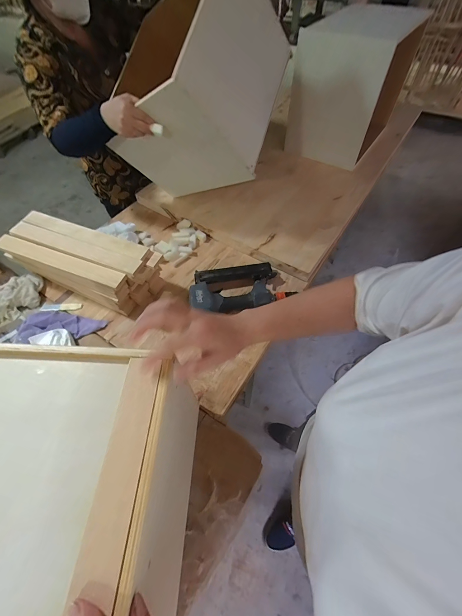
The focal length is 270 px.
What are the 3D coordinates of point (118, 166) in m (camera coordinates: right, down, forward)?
(-0.397, -0.499, 0.956)

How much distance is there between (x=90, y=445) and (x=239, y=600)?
110.9 centimetres

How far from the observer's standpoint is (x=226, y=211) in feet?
2.954

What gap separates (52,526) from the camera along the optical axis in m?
0.263

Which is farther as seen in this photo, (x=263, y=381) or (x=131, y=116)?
(x=263, y=381)

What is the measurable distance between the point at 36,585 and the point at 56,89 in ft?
3.243

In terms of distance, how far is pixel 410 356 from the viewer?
24.5cm

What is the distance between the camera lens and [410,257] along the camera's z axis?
69.69 inches

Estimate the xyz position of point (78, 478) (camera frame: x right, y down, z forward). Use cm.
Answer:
(-16.0, 17.9, 28.5)

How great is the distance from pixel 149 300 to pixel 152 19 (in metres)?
0.713

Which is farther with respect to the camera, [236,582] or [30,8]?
[236,582]

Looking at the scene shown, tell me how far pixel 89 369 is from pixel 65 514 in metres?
0.147

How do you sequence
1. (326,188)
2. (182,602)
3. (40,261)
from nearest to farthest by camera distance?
(182,602)
(40,261)
(326,188)

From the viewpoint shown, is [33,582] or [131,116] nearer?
[33,582]

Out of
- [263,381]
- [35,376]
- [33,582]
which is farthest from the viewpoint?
[263,381]

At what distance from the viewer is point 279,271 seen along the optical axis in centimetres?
76.7

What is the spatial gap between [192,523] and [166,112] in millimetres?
775

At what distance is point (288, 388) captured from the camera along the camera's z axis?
4.490 feet

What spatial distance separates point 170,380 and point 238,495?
298 mm

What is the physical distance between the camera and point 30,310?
28.27 inches

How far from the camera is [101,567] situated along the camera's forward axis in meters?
0.235

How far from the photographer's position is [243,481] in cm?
49.4

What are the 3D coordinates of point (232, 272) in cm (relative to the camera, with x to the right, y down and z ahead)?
(0.3, -9.3, 72.2)
